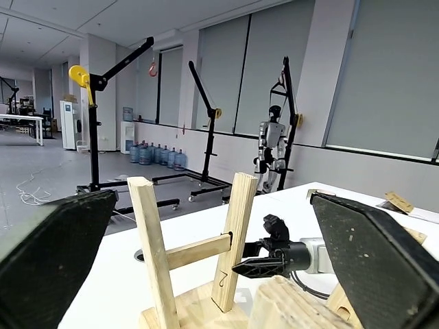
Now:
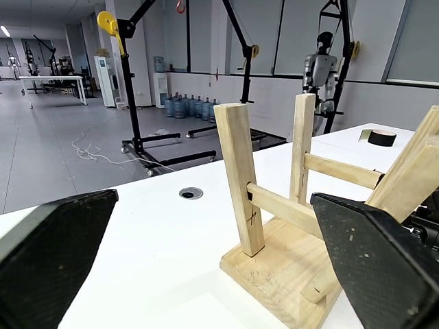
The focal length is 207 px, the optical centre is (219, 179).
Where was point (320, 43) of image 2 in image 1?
[271, 113]
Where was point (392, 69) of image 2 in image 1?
[329, 137]
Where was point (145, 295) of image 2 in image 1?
out of view
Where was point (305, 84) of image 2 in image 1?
[260, 145]
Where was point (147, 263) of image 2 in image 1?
out of view
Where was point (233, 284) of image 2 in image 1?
out of view
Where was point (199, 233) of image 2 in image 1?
[149, 303]
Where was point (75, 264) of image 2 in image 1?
on the gripper
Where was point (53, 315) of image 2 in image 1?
on the gripper
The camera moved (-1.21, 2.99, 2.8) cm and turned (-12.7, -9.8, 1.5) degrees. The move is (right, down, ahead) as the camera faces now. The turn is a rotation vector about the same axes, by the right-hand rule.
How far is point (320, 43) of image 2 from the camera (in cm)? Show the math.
Same point in image 1: (271, 113)
Lens distortion: small
Corrected for the turn = (271, 113) rotated by (12.7, 9.8, -1.5) degrees = (316, 49)
Parallax in y = 49 − 43 = 6 px, too small to triangulate
Depth ≈ 182.9 cm
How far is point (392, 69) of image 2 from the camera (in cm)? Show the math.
Same point in image 1: (329, 137)
Lens distortion: small
Corrected for the turn = (329, 137) rotated by (12.7, 9.8, -1.5) degrees = (390, 73)
Parallax in y = 73 − 69 = 4 px, too small to triangulate
Depth ≈ 194.4 cm
